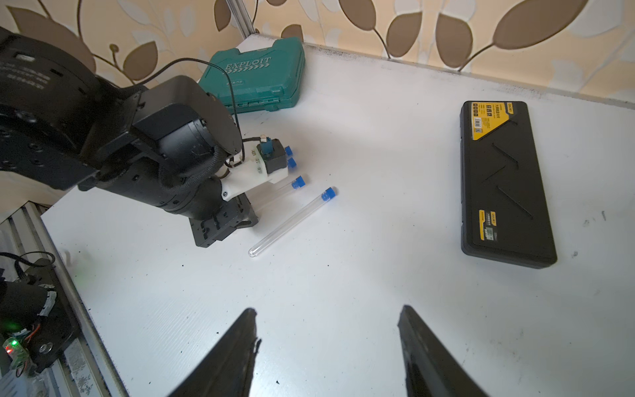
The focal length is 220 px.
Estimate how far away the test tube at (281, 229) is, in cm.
34.5
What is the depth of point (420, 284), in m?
0.285
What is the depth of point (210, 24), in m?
0.697
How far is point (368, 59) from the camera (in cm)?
54.8
